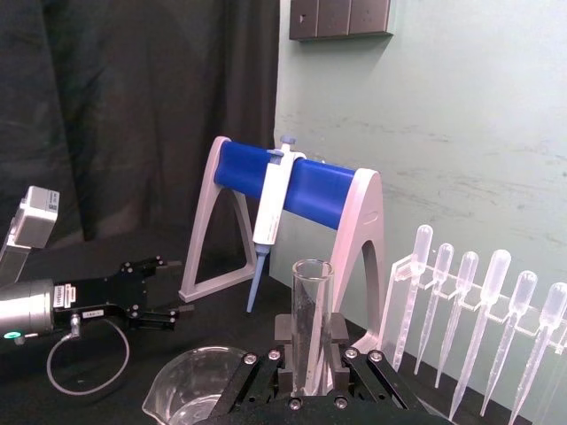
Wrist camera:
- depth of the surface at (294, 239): 41.8 in.
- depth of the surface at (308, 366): 5.5 in.
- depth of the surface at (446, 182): 27.8 in.
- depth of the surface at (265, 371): 5.0 in.
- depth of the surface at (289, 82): 36.5 in.
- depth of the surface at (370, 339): 19.9 in.
